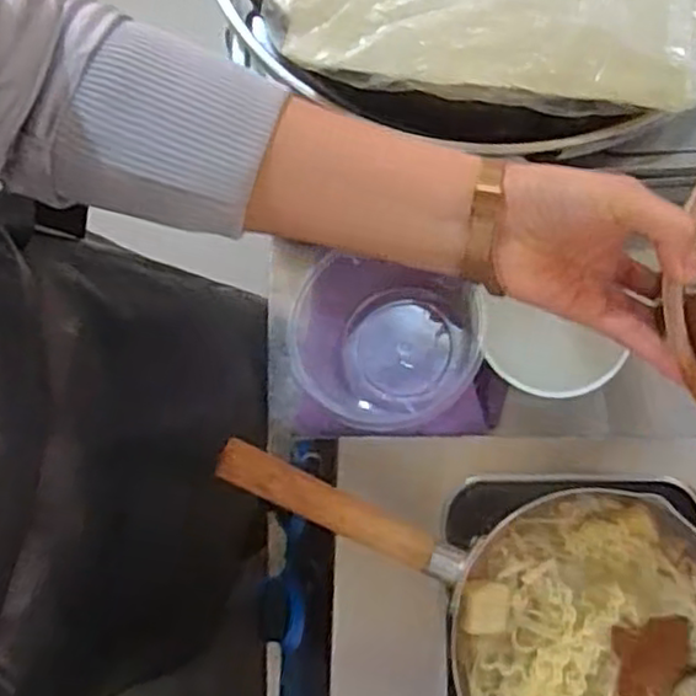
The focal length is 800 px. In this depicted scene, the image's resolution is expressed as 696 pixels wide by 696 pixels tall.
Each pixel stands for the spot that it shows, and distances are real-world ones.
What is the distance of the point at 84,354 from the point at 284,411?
0.957 ft

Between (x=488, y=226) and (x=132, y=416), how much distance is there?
0.845 ft

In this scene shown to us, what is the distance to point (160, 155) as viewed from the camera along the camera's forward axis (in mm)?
351

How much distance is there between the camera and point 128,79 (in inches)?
13.72

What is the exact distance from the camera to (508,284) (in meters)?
0.360

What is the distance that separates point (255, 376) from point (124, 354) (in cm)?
23.9

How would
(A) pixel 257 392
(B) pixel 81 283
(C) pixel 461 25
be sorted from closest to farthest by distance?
(C) pixel 461 25
(B) pixel 81 283
(A) pixel 257 392

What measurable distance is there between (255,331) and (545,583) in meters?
0.378

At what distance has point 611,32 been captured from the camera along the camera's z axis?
1.430 ft

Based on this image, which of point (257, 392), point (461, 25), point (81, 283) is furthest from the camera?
point (257, 392)

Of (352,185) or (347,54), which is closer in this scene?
(352,185)

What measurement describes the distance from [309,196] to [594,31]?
0.702 feet

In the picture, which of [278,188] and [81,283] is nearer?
[278,188]

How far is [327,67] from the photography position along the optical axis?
49.4cm

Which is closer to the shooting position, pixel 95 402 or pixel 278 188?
pixel 278 188

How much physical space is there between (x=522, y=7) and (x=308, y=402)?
16.11 inches

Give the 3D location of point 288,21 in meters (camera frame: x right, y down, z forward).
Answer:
(-0.038, -0.212, 0.500)

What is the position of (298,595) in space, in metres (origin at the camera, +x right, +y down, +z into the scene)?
(-0.033, 0.179, 0.646)

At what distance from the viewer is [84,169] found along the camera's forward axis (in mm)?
350

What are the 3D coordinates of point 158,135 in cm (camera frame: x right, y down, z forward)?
(-8.2, -9.4, 35.1)

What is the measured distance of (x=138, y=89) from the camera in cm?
34.9

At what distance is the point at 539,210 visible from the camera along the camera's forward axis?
345 mm

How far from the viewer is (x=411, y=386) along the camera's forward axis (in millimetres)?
705
